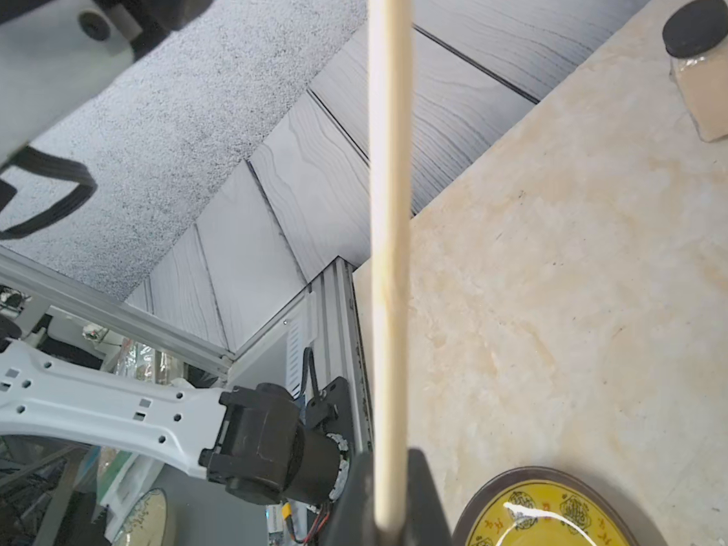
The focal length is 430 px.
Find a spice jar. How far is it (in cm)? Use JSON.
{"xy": [700, 30], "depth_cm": 31.2}
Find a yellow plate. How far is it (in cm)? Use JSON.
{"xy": [536, 525], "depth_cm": 30.9}
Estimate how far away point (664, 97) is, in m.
0.427
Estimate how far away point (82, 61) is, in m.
0.098
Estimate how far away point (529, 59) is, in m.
0.569
